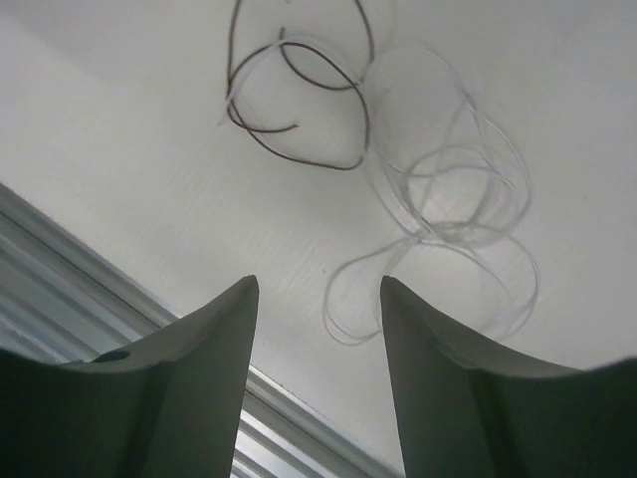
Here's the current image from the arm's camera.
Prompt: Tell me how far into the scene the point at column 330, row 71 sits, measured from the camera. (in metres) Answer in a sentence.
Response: The distance between the lens and the point at column 330, row 71 is 0.25 m.

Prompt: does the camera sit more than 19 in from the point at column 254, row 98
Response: no

